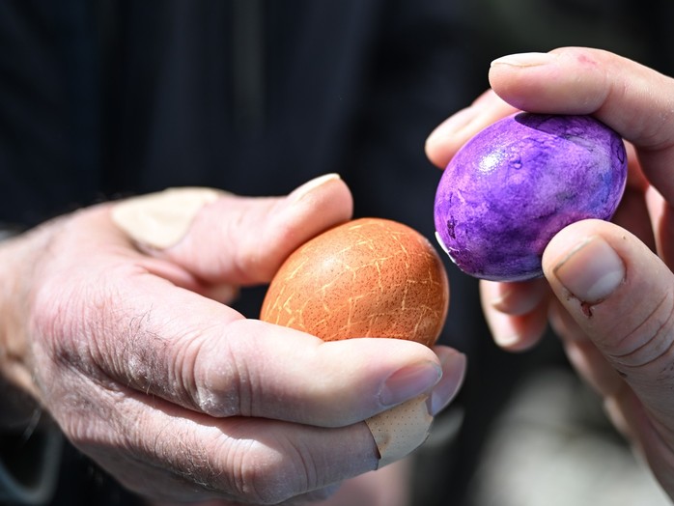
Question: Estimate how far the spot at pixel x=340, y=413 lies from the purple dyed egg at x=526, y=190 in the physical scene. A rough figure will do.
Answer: 7 centimetres

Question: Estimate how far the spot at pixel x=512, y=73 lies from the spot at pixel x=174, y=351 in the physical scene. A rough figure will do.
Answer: 11 centimetres

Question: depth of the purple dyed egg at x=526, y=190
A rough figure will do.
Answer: 26 centimetres

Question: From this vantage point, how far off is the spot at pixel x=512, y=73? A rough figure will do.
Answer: 26 centimetres

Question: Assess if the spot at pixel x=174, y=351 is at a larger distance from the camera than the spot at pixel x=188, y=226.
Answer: no

